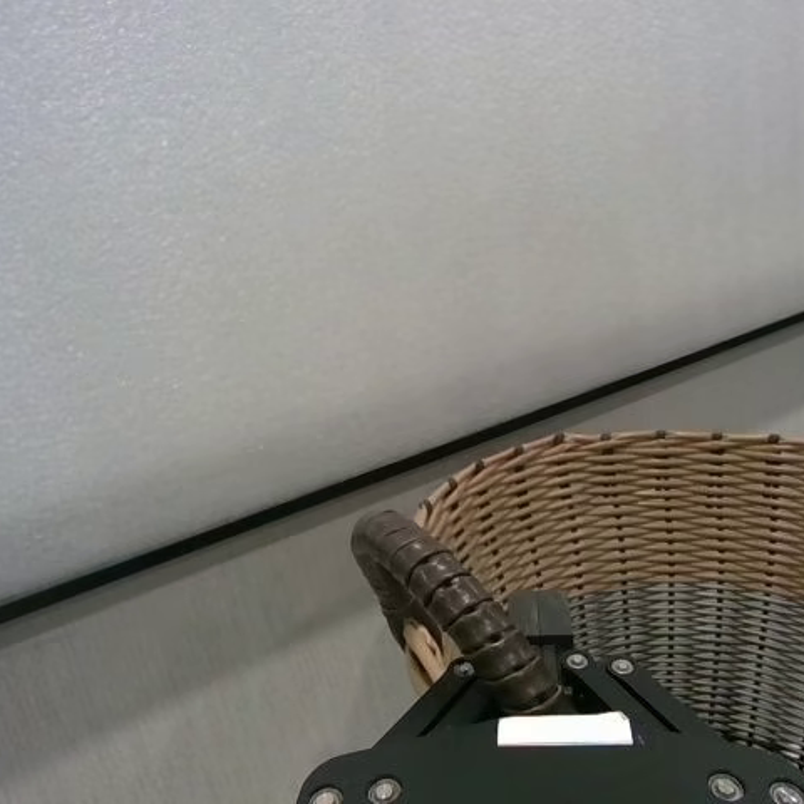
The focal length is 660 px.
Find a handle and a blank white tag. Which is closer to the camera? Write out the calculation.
Handle: at (421, 585), depth ≈ 13.5 cm
Blank white tag: at (610, 727), depth ≈ 11.2 cm
Compare the depths: 11.2 < 13.5
Closer: blank white tag
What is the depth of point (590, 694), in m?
0.132
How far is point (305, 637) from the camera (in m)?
0.530
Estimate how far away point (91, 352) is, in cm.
41.2
